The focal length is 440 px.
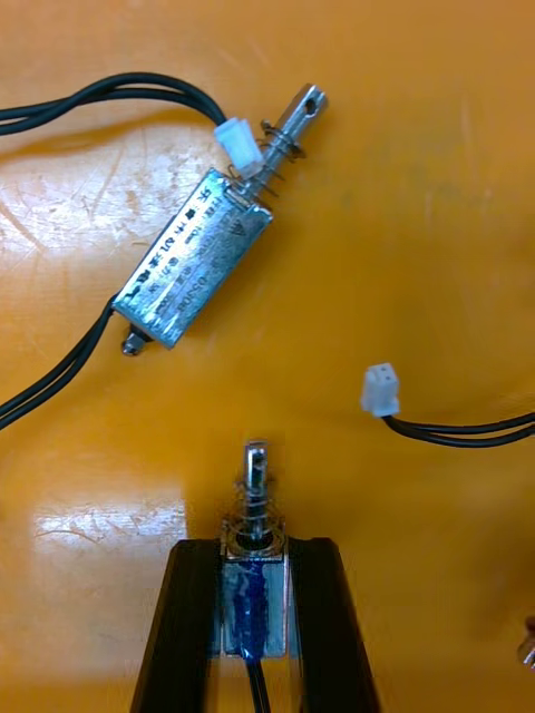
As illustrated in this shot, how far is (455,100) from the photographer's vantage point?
8.2 centimetres

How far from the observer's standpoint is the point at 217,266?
0.076 m

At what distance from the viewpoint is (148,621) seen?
0.115 meters

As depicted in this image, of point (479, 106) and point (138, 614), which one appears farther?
point (138, 614)

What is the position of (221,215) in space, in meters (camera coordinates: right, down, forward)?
(-0.006, -0.022, 0.074)

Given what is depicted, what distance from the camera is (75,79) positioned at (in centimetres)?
8.1

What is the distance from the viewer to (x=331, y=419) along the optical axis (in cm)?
9.9

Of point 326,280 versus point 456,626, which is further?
point 456,626

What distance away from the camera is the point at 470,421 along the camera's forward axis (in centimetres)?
9.9

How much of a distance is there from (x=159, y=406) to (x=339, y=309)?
4.5 cm

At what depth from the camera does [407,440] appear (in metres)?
0.100

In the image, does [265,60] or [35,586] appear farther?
[35,586]

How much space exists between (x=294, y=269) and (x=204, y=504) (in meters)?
0.059

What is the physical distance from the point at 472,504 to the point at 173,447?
73 mm

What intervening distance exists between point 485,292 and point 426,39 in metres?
0.050

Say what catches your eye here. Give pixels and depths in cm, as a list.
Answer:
- white plug [381, 390]: 7.2 cm

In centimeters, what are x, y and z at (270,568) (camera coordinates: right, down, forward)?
(0.3, 4.9, 9.5)

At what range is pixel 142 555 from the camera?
10.9 centimetres
